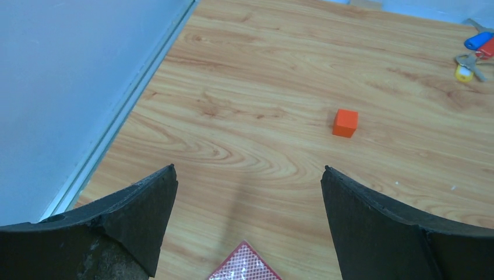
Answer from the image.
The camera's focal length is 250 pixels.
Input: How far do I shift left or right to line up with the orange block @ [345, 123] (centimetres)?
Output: right 11.5 centimetres
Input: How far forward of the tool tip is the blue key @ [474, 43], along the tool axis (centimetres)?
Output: 27.9 centimetres
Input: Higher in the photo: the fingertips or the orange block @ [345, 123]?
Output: the orange block @ [345, 123]
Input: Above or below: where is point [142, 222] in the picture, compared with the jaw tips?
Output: below
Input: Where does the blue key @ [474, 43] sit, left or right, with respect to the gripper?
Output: right
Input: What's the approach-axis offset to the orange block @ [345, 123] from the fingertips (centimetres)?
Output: 13.0 centimetres
